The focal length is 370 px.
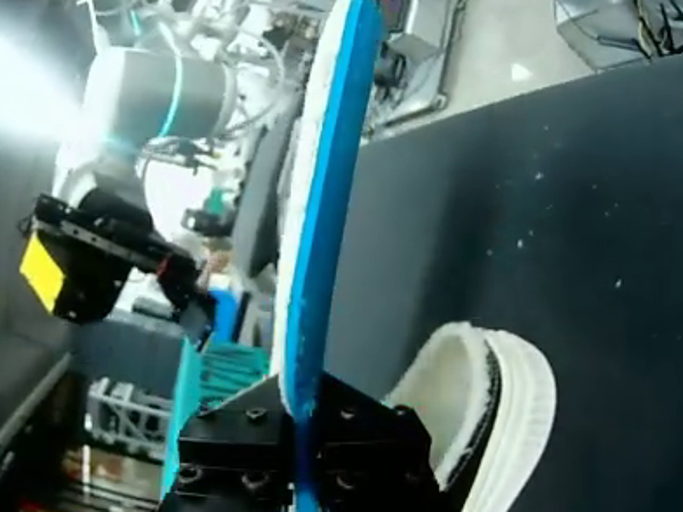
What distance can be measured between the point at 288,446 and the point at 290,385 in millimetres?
15

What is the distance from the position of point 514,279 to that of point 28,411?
4673mm

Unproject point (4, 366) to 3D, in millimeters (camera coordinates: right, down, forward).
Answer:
(-3643, 1281, 2629)

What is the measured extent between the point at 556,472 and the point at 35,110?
2.70m

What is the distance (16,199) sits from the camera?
256.3 cm

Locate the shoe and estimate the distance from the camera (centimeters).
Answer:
(492, 403), 14.4 centimeters

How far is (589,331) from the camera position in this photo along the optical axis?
0.15 m

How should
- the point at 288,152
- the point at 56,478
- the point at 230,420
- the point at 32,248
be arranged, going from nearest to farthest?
1. the point at 230,420
2. the point at 32,248
3. the point at 288,152
4. the point at 56,478

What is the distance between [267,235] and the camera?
50.16 inches

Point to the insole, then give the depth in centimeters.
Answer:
(319,220), 8.0 centimeters

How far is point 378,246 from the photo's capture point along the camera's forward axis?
384 millimetres

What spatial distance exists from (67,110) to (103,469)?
148.84 inches

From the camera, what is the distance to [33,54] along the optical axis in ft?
6.17

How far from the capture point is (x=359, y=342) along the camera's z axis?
0.36 meters

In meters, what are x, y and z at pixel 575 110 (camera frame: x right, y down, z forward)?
(0.144, -0.085, 0.177)

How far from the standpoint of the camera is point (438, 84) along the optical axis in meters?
1.62

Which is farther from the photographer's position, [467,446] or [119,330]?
[119,330]

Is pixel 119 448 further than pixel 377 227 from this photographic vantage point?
Yes

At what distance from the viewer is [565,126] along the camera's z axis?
18.5 centimetres
